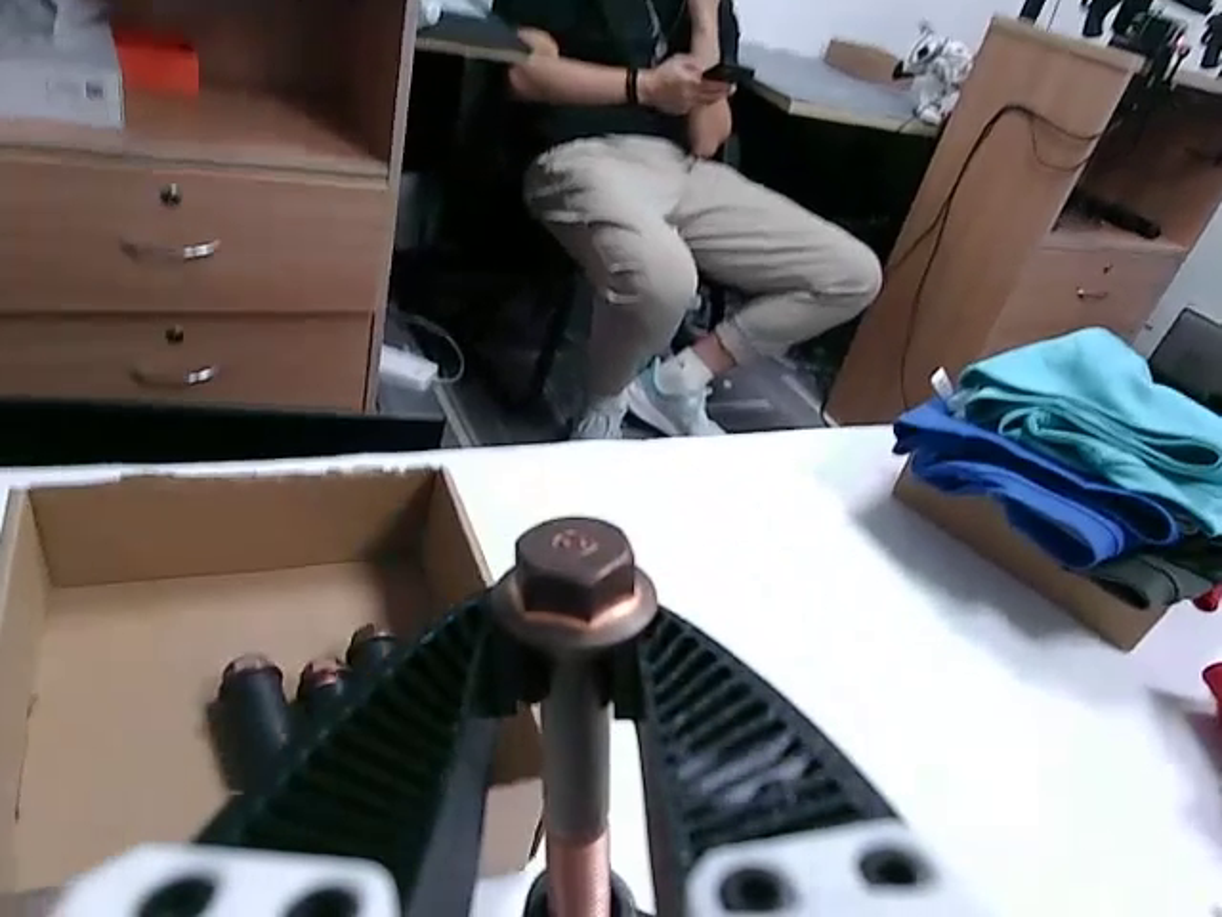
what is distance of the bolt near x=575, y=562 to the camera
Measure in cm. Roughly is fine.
12

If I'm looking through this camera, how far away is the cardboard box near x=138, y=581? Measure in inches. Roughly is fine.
13

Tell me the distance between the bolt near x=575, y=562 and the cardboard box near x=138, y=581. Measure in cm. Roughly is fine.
29

